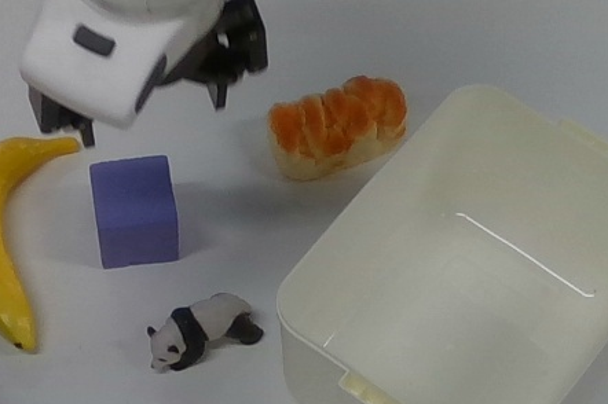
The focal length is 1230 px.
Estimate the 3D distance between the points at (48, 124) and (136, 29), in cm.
16.2
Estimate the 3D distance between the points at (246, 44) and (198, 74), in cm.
3.5
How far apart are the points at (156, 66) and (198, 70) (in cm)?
13.3
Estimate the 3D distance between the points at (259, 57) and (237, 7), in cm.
4.4
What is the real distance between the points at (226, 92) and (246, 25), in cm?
9.1
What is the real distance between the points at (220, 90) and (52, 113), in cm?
12.0
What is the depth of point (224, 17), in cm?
74.2
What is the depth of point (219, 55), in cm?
79.2
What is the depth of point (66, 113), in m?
0.773
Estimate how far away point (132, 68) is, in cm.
62.3
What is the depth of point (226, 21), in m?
0.742
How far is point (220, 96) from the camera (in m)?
0.820
